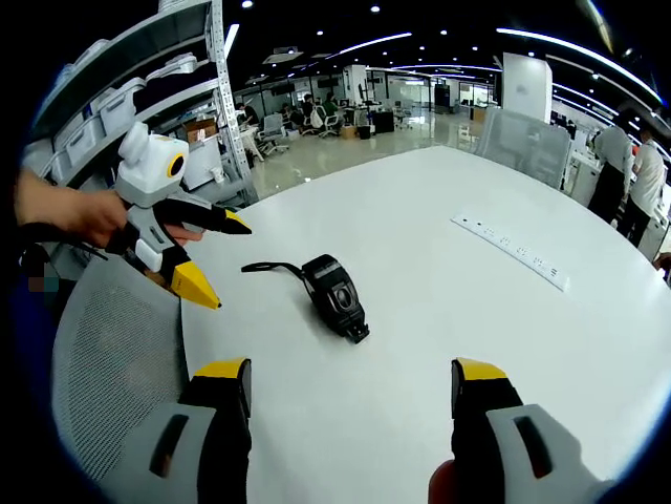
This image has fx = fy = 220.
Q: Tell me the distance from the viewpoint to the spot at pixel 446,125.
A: 428.0 centimeters
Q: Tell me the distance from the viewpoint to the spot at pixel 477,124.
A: 421.2 centimeters
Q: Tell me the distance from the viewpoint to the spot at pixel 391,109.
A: 440.3 centimeters
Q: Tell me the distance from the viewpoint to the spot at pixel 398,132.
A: 426.6 centimeters
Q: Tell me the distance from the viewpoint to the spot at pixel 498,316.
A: 25.2 centimeters
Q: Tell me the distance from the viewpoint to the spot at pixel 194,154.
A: 95.4 centimeters
